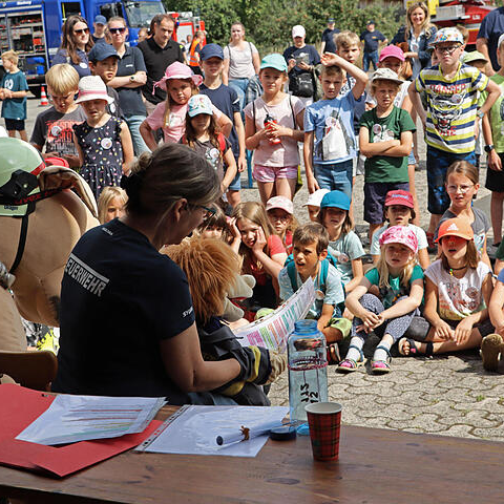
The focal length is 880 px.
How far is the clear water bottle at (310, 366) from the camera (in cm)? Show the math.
Edges: (302, 319), (306, 420)
Real size ≈ 30.6 cm
Size in the image = √((306 − 302)² + (420 − 319)²) = 101 px
Depth = focal length × real size / size in the image = 880 × 30.6 / 101 = 266.6 cm
